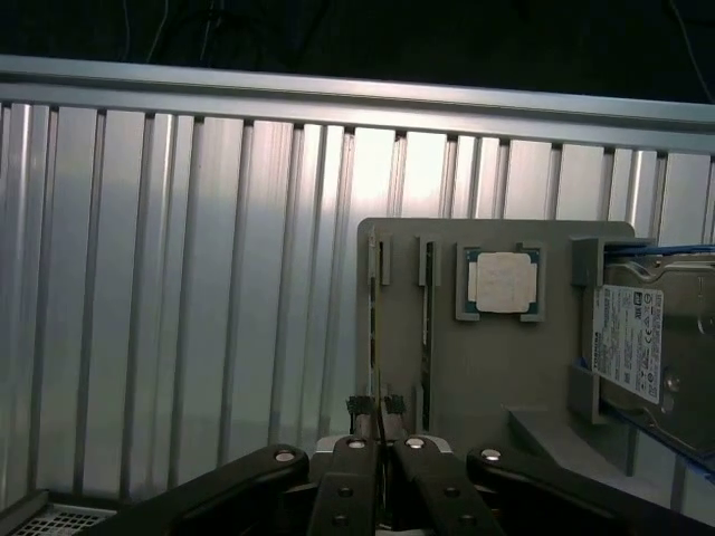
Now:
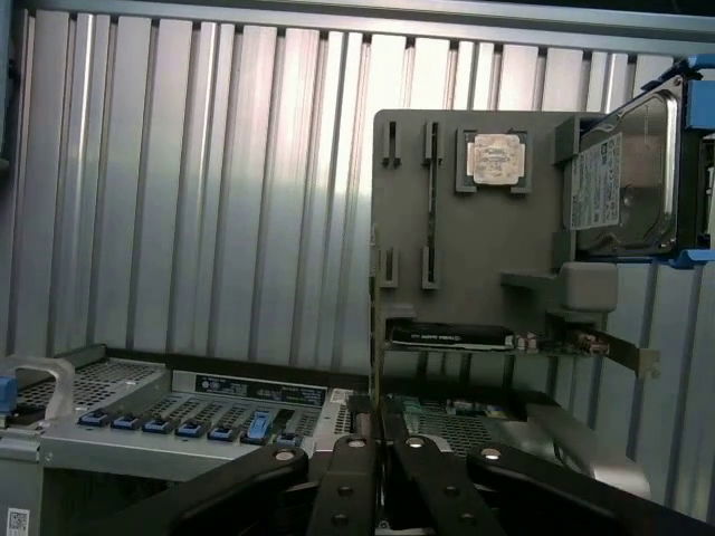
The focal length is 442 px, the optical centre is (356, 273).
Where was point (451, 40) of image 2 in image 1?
[449, 134]
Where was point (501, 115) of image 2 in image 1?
[508, 225]
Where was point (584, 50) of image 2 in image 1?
[606, 146]
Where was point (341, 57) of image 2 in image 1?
[319, 150]
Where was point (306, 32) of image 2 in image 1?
[278, 124]
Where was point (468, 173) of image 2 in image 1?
[470, 298]
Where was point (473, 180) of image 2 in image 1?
[475, 307]
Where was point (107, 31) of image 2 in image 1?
[47, 120]
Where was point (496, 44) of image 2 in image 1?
[502, 138]
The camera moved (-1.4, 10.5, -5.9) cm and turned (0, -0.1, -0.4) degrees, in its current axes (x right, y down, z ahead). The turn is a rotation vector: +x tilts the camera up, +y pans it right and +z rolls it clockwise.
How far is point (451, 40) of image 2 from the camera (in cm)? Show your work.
Same point in image 1: (449, 134)
Lens distortion: small
With the camera's turn undone = (449, 134) rotated by (0, 0.1, 0.4) degrees = (451, 135)
Shift in y = 135 - 40 = 95 px
Pixels from centre = 135 - 273 = -138 px
Depth = (focal length * move down - pixels from centre * move ahead) / shift = (442 * 10.5 - (-138) * (-5.9)) / 95 = (4641 - 814.2) / 95 = 3826.8 / 95 = 40.3 cm
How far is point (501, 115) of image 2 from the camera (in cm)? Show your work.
Same point in image 1: (508, 225)
Lens distortion: small
With the camera's turn undone = (508, 225) rotated by (0, 0.1, 0.4) degrees = (509, 226)
Shift in y = 226 - 115 = 111 px
Pixels from centre = 226 - 273 = -47 px
Depth = (focal length * move down - pixels from centre * move ahead) / shift = (442 * 10.5 - (-47) * (-5.9)) / 111 = (4641 - 277.3) / 111 = 4363.7 / 111 = 39.3 cm
